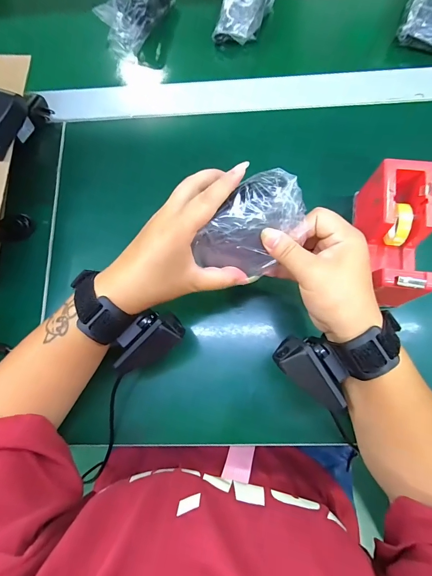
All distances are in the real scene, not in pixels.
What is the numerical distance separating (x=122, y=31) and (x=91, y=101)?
0.119 metres

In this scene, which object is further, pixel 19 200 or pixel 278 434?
pixel 19 200

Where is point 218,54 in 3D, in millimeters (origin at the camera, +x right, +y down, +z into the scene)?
(3, -346, 475)

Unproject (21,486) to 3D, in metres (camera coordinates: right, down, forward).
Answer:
(-0.138, 0.141, 0.227)

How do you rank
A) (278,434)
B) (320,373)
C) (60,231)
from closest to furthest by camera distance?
1. (320,373)
2. (278,434)
3. (60,231)

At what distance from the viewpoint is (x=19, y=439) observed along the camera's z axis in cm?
25.0

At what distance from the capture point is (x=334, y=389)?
0.263 metres

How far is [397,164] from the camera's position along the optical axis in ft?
0.991

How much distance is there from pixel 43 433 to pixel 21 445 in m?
0.021

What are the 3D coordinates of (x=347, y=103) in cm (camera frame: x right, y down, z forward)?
(16.6, -23.2, 40.3)

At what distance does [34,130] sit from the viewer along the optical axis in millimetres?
415

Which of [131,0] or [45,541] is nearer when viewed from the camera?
[45,541]

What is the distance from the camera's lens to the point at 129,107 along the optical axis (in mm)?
438

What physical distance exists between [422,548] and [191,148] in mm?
453

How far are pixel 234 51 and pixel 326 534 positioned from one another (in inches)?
23.04

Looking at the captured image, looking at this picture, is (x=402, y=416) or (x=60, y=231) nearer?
(x=402, y=416)

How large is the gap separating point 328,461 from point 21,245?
49.6 centimetres

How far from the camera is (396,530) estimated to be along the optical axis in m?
0.248

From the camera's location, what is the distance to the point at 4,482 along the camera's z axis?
8.73 inches

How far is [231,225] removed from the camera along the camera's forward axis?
25.7cm

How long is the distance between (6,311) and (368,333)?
1.268ft

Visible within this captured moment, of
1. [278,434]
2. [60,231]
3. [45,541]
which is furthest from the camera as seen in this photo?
[60,231]

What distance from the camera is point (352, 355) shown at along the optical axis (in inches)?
9.47
